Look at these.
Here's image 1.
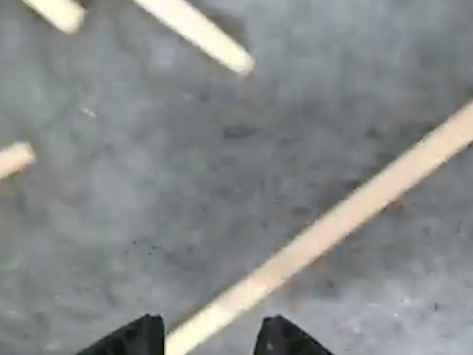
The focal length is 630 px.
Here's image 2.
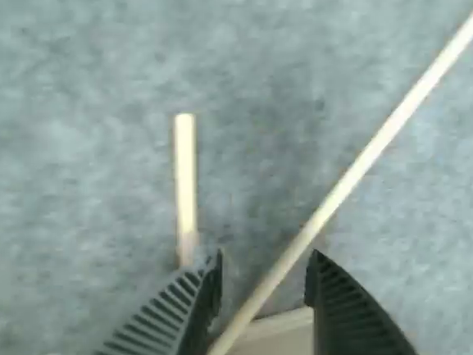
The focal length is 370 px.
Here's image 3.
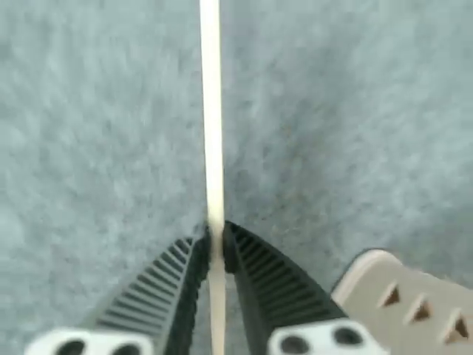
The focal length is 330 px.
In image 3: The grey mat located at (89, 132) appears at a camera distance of 14.9 cm.
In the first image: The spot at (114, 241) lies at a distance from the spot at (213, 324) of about 2.9 cm.
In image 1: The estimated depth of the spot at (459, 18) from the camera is 12.2 cm.
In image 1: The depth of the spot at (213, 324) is 13.9 cm.
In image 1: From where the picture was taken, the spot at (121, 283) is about 13.8 cm away.
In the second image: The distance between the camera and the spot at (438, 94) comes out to 17.1 cm.
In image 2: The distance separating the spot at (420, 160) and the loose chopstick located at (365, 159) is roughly 4.1 cm.
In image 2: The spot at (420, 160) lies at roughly 18.4 cm from the camera.
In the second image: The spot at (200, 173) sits 13.4 cm from the camera.
